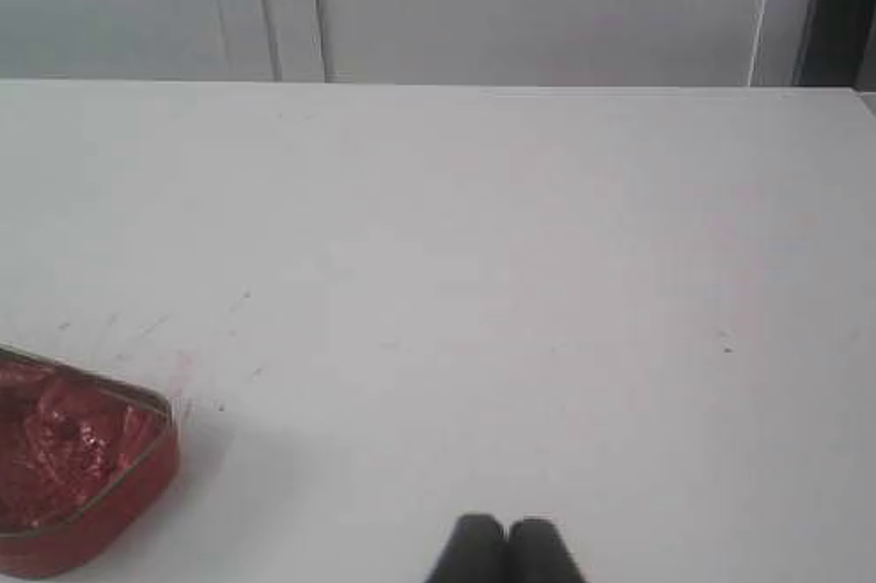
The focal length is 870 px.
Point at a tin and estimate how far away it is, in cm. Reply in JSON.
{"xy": [39, 459], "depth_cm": 22.0}
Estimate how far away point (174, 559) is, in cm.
22.3
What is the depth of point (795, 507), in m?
0.236
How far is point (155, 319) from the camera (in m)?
0.309
